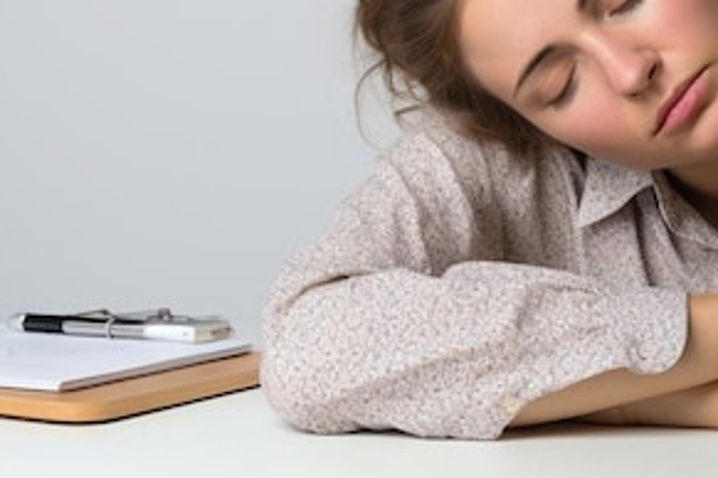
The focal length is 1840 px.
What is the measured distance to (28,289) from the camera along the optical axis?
3.51 meters

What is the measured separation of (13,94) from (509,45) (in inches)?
82.8

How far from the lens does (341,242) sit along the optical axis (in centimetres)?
148

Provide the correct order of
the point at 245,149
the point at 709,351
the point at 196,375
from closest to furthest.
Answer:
the point at 709,351 → the point at 196,375 → the point at 245,149

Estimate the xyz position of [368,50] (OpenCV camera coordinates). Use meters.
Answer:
(0.01, -0.19, 1.89)

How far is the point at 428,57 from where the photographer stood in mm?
1682

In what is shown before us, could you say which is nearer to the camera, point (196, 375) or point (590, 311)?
point (590, 311)

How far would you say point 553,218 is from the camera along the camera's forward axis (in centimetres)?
169

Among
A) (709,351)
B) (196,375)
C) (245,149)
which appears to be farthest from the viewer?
(245,149)

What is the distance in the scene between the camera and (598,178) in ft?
5.45

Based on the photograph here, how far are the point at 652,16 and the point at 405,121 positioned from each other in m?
0.38

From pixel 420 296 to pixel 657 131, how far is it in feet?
0.87

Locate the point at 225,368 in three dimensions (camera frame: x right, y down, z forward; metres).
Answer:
(-0.11, 0.11, 1.57)

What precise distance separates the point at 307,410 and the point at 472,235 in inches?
13.7

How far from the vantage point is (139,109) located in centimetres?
339

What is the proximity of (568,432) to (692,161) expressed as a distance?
0.97 feet

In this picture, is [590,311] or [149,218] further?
[149,218]

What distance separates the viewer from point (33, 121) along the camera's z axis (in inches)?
136

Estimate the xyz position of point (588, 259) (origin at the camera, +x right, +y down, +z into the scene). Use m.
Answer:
(0.21, 0.02, 1.68)

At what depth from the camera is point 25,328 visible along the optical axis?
5.64 ft

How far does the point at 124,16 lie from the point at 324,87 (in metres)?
0.40

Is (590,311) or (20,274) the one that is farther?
(20,274)

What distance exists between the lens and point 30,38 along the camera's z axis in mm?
3436
